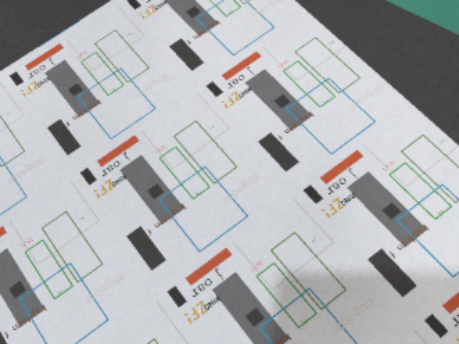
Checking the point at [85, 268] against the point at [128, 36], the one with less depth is the point at [85, 268].
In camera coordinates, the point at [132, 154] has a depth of 20 centimeters.
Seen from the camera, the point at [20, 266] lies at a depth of 18 centimeters.
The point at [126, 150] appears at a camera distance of 20 centimeters.
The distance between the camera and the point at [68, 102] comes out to 21 centimeters.
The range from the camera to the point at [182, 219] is 18 centimeters.
